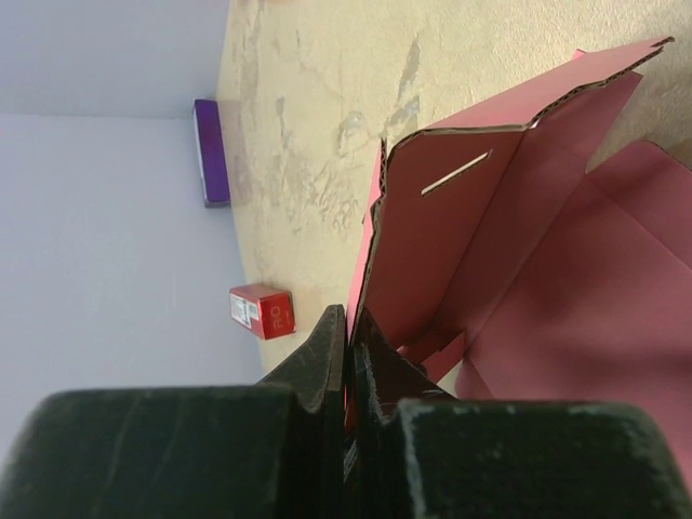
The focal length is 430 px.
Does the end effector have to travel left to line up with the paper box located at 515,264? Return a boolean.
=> False
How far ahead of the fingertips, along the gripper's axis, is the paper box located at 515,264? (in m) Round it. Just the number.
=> 0.03
